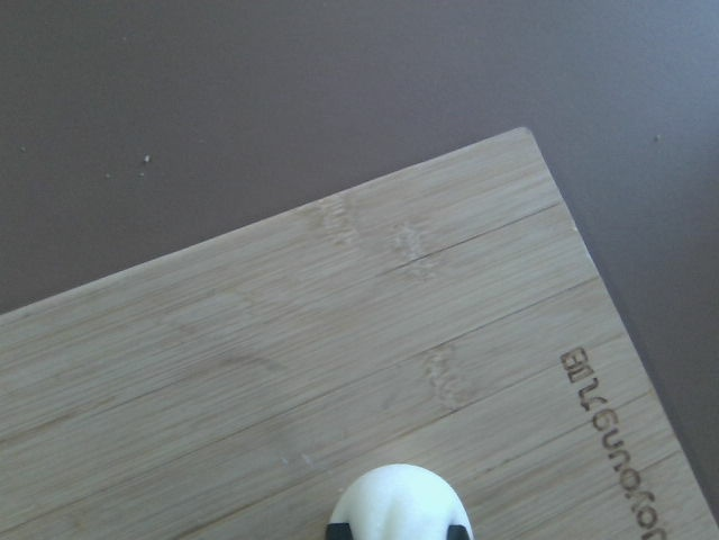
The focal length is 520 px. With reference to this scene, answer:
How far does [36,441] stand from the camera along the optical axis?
0.17 metres

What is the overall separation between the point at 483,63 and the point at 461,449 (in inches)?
6.30

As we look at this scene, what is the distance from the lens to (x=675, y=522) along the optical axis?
0.19 meters

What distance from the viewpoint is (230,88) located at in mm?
210

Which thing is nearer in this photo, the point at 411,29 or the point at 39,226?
the point at 39,226

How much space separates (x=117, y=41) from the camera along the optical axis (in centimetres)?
20.7

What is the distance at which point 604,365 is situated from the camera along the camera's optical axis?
0.646ft

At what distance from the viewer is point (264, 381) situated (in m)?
0.18

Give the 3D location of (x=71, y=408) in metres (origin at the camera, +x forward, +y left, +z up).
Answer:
(0.171, 0.095, -0.045)

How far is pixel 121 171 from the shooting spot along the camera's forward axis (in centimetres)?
19.8

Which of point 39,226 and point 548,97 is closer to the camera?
point 39,226

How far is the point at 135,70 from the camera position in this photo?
0.21m

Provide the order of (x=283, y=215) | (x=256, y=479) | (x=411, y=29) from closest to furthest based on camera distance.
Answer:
(x=256, y=479)
(x=283, y=215)
(x=411, y=29)

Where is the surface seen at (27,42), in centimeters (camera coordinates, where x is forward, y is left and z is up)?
(20.3, 13.0, 9.0)

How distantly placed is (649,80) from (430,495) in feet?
0.68

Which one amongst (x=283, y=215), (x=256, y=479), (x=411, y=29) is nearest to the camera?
(x=256, y=479)

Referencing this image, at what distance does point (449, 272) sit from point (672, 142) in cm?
12.6

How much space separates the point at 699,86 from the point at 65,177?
0.27 metres

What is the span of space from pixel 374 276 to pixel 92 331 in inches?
3.90

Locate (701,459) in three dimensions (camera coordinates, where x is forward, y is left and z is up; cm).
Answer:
(20.4, -13.4, -7.3)

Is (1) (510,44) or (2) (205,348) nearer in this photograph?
(2) (205,348)

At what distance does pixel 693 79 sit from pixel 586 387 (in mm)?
156

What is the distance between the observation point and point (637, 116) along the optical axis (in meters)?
0.23
